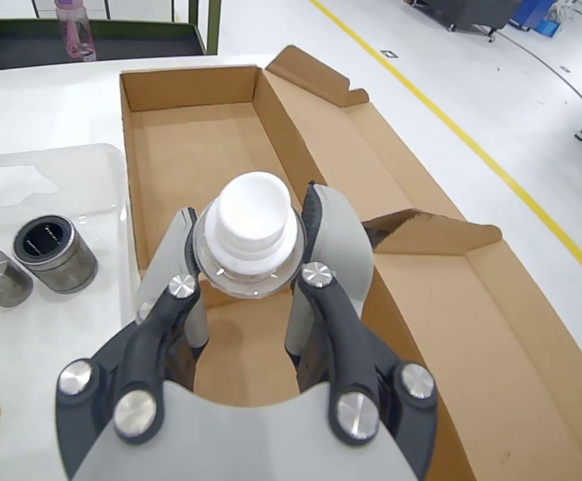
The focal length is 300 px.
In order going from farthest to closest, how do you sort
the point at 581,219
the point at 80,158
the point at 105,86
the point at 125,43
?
the point at 581,219 → the point at 125,43 → the point at 105,86 → the point at 80,158

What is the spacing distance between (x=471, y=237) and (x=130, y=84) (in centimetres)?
51.7

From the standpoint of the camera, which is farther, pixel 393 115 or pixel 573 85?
pixel 573 85

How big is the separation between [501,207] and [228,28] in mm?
2032

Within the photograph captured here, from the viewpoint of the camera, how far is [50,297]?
0.28 m

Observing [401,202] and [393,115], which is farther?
[393,115]

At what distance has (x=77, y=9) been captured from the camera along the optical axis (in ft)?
2.05

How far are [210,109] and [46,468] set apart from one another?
474 mm

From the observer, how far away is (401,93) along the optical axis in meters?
1.90

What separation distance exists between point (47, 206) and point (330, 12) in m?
3.00

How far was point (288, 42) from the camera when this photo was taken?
196.1cm

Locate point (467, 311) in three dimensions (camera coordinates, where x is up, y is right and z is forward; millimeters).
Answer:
(-78, 196, 353)

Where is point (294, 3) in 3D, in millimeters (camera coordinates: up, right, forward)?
(2112, 37, 2424)

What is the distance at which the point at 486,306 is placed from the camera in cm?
38.8

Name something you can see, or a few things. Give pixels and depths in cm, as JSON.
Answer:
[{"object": "box floor", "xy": [245, 362], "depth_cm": 29.5}, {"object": "pink bottle", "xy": [72, 20], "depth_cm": 63.9}]

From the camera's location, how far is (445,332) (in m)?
0.31

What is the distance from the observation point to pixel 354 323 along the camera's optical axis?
3.16 inches

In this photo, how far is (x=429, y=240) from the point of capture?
13.69 inches
